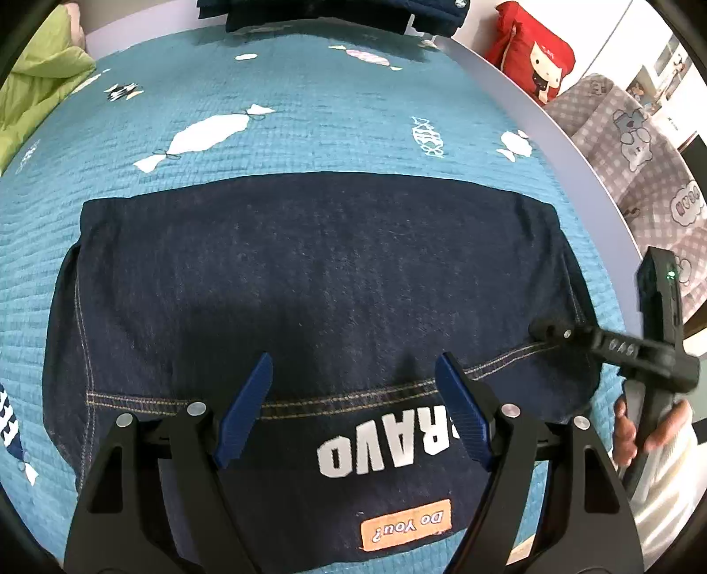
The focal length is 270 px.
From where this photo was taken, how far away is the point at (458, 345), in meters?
0.172 meters, roughly.
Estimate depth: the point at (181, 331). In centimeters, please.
Approximately 14.6 centimeters.
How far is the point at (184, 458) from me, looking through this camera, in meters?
Approximately 0.049 meters.
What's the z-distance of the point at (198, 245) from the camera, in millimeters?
I'd say 171 millimeters.
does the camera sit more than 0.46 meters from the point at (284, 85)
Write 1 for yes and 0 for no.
0
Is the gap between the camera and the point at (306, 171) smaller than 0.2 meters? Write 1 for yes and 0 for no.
0
